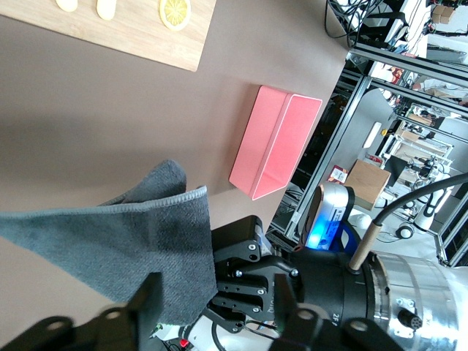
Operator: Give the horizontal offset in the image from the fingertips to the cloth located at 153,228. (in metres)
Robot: left by 0.04
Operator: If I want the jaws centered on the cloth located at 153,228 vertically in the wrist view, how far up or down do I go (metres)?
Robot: up by 0.03
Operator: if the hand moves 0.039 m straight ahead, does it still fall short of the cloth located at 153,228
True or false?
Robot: false
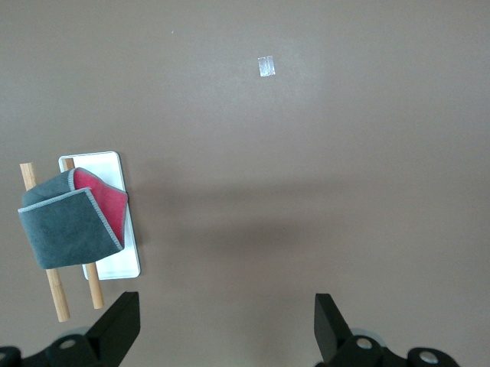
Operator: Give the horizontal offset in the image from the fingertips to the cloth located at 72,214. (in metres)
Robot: left by 0.24
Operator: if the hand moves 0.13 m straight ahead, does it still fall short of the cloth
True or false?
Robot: true
